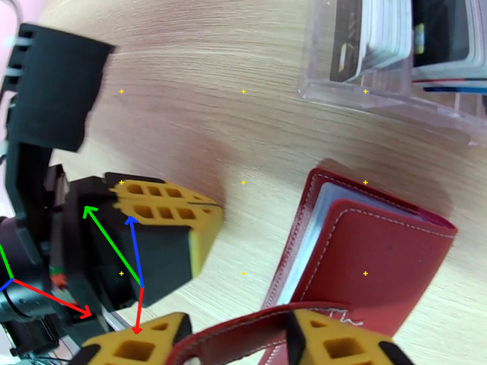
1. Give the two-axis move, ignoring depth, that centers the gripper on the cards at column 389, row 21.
1.6 inches to the right; 4.0 inches up.
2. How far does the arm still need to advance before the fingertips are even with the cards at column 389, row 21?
0.5 inches.
